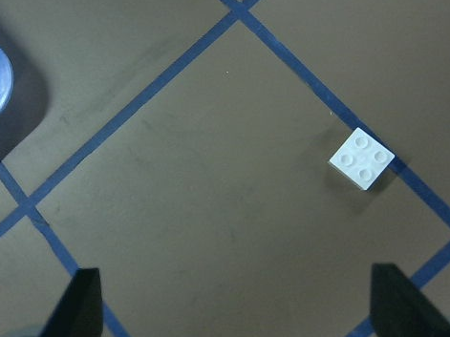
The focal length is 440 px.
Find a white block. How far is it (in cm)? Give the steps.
Location: (361, 159)
Edge pixels: (343, 144), (379, 173)
Size in the image = √((379 − 343)² + (173 − 144)²) = 46 px
True size ≈ 3.1 cm
Distance from the camera = focal length × true size / size in the image = 440 × 3.1 / 46 = 29.7 cm
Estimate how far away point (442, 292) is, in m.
0.300
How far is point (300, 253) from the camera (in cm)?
32.1
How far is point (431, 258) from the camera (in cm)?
30.5
